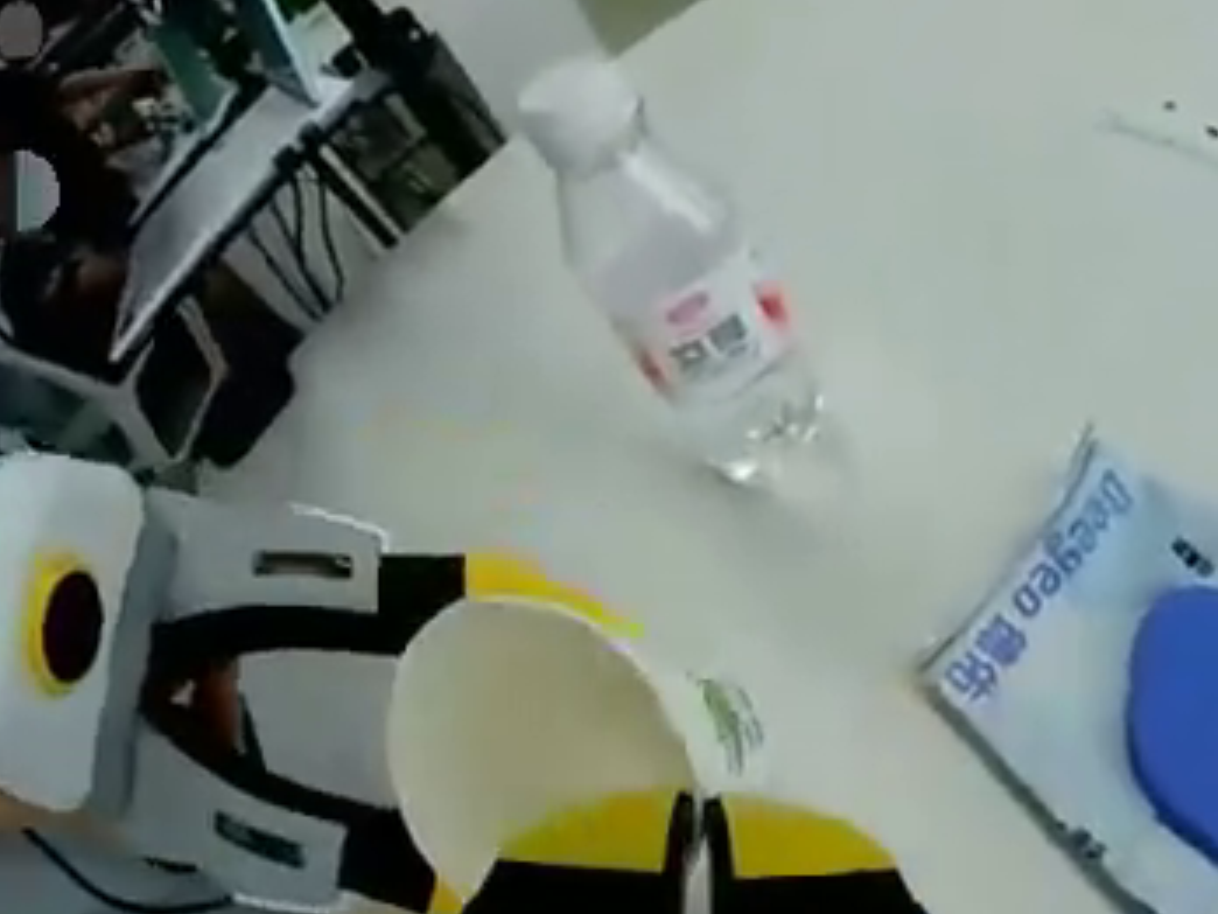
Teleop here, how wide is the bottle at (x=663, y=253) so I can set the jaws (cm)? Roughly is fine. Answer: 5 cm
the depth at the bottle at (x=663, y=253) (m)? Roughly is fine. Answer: 0.21 m
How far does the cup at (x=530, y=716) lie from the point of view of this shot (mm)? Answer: 133 mm
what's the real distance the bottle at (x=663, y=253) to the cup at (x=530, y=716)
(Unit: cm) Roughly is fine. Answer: 14 cm
